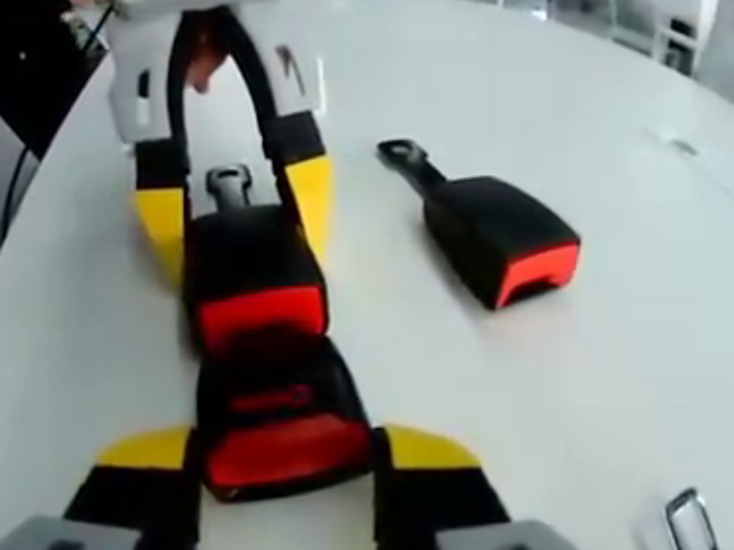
Prompt: The spot at column 109, row 377 from the spot at column 604, row 188, distance in cm?
Response: 32.2 centimetres.

Prompt: The spot at column 539, row 142 from the spot at column 367, row 237, distance in cm?
Response: 19.6 centimetres.

Prompt: The spot at column 401, row 353 from the spot at column 16, row 316, distance in cm?
Response: 18.9 centimetres.

Prompt: Is the spot at column 54, row 505 farther from the camera than the spot at column 367, row 237?
Response: Nope.

